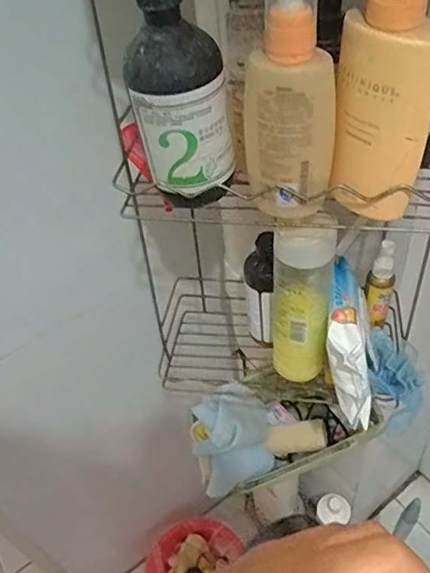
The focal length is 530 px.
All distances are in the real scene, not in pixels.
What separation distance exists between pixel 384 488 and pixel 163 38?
1377mm

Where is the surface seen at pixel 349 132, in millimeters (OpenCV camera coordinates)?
(100, -114, 389)

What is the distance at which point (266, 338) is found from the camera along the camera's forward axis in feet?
2.053

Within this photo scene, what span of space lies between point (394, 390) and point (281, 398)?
14.59 inches

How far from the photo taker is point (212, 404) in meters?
0.779

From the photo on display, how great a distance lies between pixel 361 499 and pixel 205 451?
770 millimetres

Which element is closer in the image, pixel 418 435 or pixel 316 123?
pixel 316 123

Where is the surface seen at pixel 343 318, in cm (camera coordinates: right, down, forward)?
(12.4, 3.1, 50.2)

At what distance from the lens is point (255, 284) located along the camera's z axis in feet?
1.913

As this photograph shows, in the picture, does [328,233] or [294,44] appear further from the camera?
[328,233]

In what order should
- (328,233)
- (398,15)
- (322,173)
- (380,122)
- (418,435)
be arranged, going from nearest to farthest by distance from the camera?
(398,15)
(380,122)
(322,173)
(328,233)
(418,435)

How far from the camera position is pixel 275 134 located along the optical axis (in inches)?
15.08

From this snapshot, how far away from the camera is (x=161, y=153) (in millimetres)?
416

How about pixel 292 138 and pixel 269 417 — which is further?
pixel 269 417

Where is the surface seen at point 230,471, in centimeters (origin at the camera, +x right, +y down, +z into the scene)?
(2.2, 26.4, 74.7)

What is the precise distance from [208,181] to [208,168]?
0.012m

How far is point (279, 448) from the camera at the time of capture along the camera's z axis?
828 millimetres

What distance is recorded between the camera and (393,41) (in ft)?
1.063

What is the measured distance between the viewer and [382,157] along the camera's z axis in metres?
0.383

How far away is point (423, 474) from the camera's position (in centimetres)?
144.4

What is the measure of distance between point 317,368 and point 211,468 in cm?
25.8

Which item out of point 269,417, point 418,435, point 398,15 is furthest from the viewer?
point 418,435

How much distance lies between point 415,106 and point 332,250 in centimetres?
16.4
